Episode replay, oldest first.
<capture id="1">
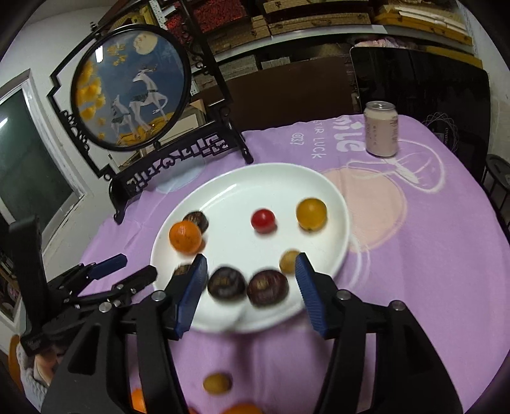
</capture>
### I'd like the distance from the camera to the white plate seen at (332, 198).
223 mm

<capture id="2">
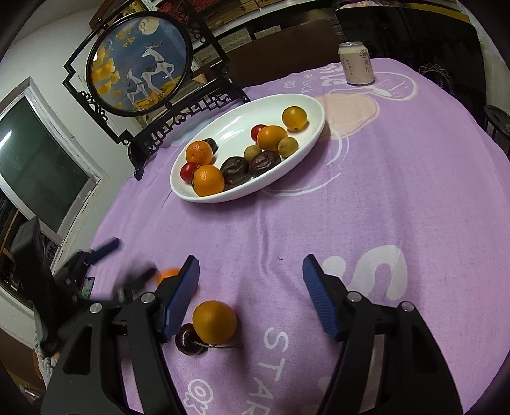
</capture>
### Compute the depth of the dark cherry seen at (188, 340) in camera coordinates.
131 mm

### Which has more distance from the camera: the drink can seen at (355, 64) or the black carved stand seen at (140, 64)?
The black carved stand

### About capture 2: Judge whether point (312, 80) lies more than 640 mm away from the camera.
Nope

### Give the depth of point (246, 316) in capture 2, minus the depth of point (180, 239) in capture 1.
-87 mm

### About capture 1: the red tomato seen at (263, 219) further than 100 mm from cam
Yep

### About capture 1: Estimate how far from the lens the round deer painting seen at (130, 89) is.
305 mm

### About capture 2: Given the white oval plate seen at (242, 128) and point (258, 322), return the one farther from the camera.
The white oval plate seen at (242, 128)

